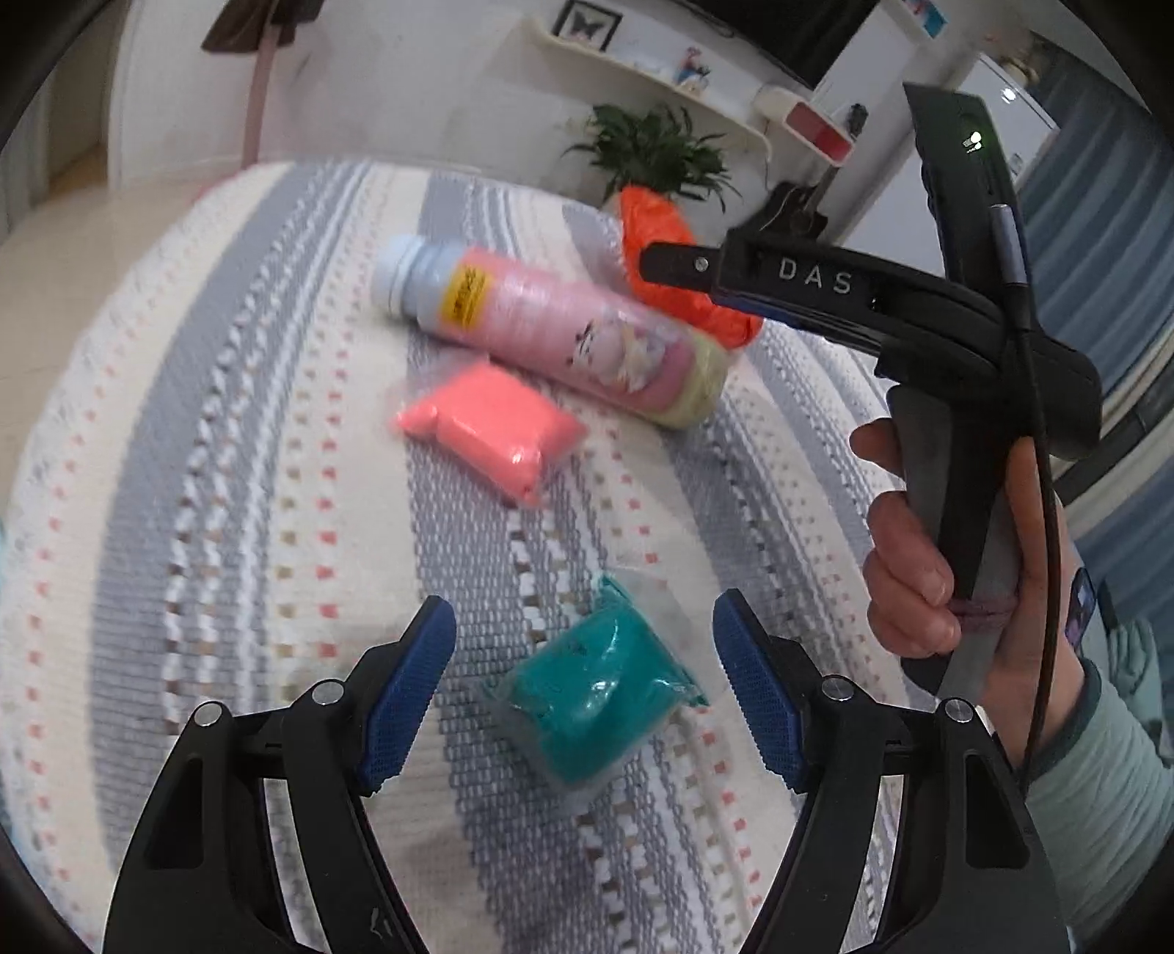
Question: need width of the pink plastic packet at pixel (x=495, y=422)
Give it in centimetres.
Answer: 3.7

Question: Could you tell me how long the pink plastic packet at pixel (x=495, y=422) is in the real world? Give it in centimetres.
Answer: 5.8

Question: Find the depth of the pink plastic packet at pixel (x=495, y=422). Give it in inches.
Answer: 6.4

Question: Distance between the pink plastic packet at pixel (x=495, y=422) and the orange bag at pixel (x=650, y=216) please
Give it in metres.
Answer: 0.216

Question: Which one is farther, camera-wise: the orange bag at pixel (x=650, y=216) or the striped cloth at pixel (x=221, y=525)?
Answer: orange bag

